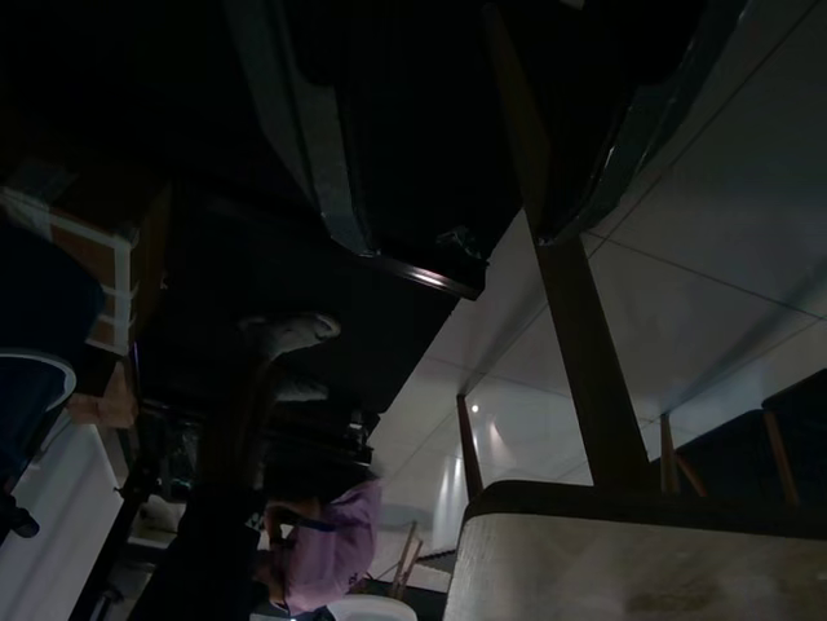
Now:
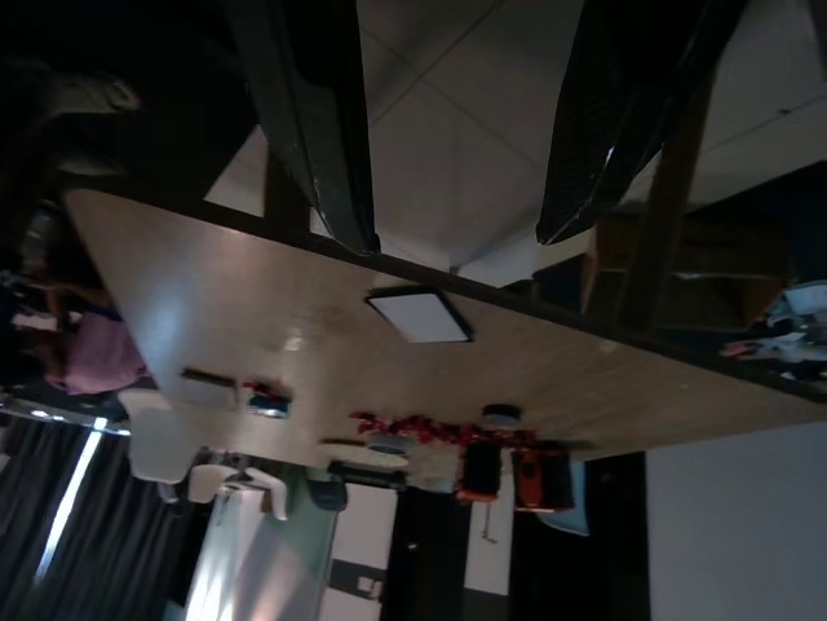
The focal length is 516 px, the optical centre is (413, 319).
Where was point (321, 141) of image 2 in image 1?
on the gripper
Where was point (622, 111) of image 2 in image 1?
on the gripper
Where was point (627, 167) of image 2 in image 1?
on the gripper
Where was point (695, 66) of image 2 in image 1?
on the gripper
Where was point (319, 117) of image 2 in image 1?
on the gripper
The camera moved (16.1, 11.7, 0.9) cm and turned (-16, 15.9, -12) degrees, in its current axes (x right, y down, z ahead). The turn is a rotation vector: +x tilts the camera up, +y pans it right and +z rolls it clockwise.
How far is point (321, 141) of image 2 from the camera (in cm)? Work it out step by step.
In image 1: it moves with the camera, so can't triangulate
Depth by eye ≈ 7.0 cm
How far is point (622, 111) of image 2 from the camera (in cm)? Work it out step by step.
In image 1: it moves with the camera, so can't triangulate
Depth by eye ≈ 7.0 cm
